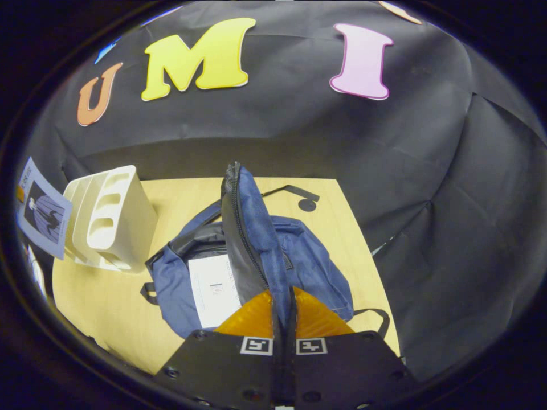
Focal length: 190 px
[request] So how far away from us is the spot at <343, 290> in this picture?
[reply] 32.5 centimetres
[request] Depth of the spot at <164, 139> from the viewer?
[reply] 50.3 centimetres
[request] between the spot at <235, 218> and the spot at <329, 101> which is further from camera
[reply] The spot at <329, 101>
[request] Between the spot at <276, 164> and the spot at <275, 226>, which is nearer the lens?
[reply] The spot at <275, 226>
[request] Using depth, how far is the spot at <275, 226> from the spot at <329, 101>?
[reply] 40.3 centimetres
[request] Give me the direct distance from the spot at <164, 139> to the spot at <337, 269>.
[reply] 65.6 centimetres
